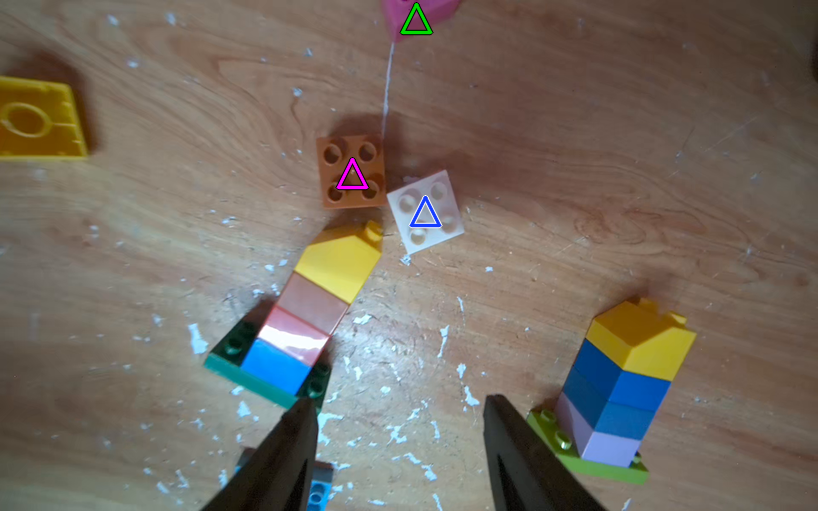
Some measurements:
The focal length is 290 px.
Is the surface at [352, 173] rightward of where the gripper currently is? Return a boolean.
False
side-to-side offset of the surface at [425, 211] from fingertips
0.5 inches right.
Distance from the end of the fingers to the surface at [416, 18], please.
Approx. 5.9 inches.
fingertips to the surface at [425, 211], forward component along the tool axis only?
Approx. 2.9 inches.
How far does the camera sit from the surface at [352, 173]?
Approx. 5.5 inches.
